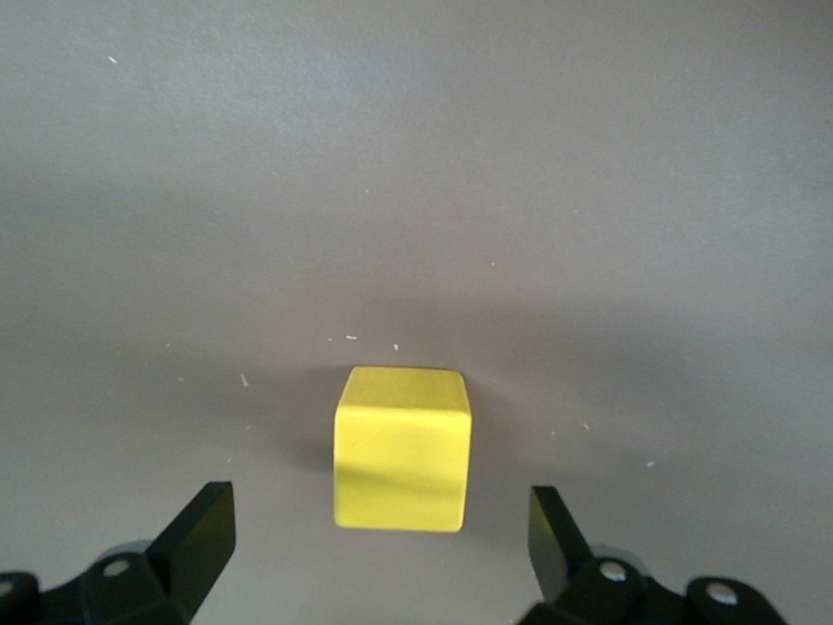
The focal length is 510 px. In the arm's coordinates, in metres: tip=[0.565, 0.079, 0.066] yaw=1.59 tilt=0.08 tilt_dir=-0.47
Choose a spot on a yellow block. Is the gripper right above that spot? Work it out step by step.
Yellow block: at (400, 447)
Where the gripper would land: (392, 464)
Error right in the picture ≈ 0.003 m
Error up in the picture ≈ 0.007 m
Picture right, in the arm's axes = (cos(yaw), sin(yaw)) = (cos(1.59), sin(1.59)) = (-0.019, 1.000)
Picture up, in the arm's axes = (-sin(yaw), cos(yaw)) = (-1.000, -0.019)
Move = error right × picture right + error up × picture up = 0.003 × (-0.019, 1.000) + 0.007 × (-1.000, -0.019) = (-0.007, 0.003) m
Goal = tip + move = (0.565, 0.079) + (-0.007, 0.003) = (0.558, 0.082) m
Distance to move = √((-0.007)² + 0.003²) = 0.008 m
Lined up (within 0.02 m)? 0.008 < 0.02, so yes
